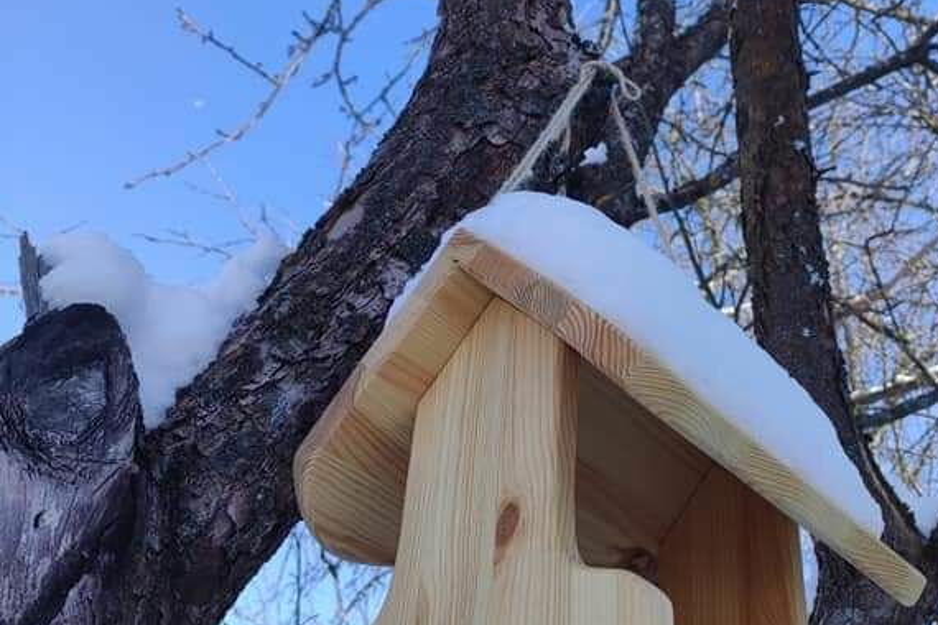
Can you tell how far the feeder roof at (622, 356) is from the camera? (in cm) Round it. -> 73 cm.
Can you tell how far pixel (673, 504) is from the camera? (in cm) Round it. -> 91 cm.
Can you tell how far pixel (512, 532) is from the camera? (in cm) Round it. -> 75 cm.
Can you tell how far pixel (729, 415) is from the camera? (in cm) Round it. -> 73 cm.
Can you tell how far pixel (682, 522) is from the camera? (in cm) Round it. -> 92 cm.
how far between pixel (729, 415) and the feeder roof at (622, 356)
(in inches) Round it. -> It comes to 2 in.
